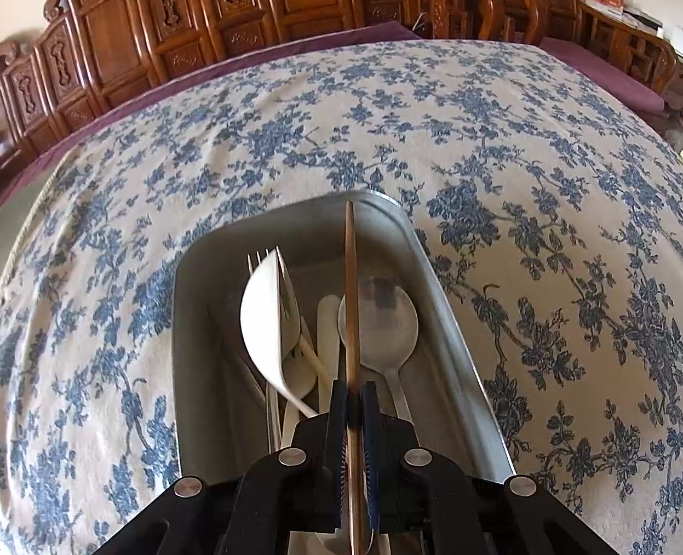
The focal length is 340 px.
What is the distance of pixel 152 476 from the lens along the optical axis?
14.9 cm

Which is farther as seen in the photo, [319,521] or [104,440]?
[104,440]

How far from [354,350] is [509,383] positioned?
9.4 cm

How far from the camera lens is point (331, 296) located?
7.54 inches

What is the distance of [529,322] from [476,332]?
3.6 cm

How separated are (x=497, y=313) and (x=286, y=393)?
129mm

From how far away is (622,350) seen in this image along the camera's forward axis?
0.156m

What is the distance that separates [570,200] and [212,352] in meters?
0.291

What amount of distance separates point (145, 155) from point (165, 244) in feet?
0.653

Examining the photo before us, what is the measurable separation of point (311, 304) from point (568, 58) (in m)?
1.128

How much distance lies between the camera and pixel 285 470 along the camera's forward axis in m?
0.071

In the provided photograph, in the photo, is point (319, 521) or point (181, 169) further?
point (181, 169)

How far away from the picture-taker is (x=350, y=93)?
365mm

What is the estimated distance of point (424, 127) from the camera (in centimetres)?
30.3

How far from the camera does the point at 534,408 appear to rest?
14.9cm

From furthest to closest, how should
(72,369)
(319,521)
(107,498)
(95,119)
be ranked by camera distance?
(95,119)
(72,369)
(107,498)
(319,521)

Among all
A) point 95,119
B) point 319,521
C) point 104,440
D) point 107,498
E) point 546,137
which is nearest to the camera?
point 319,521

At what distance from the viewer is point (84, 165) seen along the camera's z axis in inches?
15.77

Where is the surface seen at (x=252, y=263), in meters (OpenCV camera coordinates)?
(-0.053, -0.009, 0.194)

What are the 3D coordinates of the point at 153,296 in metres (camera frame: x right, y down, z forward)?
(-0.140, 0.012, 0.222)

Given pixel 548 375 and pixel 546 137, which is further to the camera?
pixel 546 137

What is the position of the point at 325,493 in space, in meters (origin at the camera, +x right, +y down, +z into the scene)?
(-0.004, 0.049, 0.065)

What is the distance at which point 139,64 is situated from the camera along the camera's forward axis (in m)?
0.860
